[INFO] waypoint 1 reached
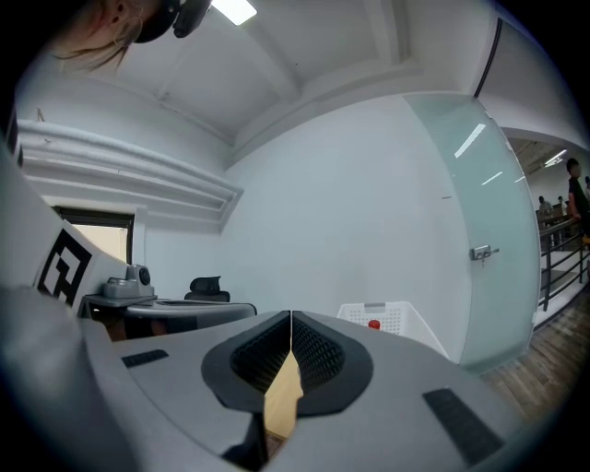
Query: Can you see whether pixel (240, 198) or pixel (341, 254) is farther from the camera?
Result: pixel (240, 198)
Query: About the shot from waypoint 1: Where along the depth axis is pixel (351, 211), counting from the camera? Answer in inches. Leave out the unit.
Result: 39.5
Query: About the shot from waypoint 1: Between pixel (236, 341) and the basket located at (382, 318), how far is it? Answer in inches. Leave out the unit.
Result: 23.2
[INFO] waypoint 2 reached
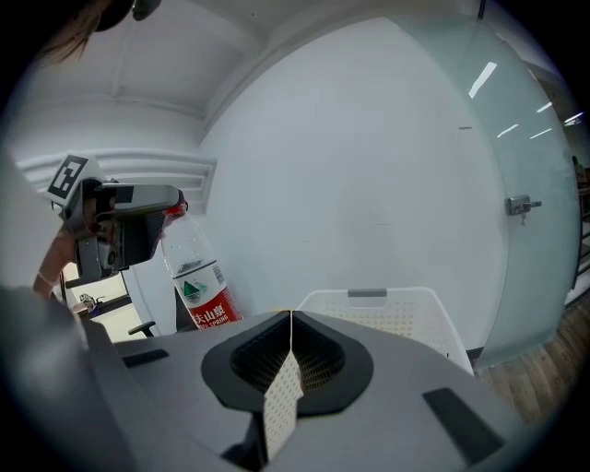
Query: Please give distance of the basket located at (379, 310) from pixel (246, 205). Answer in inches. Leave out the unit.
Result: 44.1
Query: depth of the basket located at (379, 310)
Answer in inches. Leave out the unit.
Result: 9.7
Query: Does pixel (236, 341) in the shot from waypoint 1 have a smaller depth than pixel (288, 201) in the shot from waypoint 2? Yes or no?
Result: yes
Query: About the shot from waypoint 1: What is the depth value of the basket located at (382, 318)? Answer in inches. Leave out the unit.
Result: 17.6
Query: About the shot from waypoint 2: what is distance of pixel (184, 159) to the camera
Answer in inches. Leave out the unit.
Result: 37.7
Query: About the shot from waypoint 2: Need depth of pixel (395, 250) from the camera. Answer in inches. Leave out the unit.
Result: 24.4
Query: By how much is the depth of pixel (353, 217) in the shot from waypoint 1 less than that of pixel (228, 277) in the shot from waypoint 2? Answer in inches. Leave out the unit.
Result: 20.2
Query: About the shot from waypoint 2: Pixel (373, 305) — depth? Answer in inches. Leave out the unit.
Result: 9.9
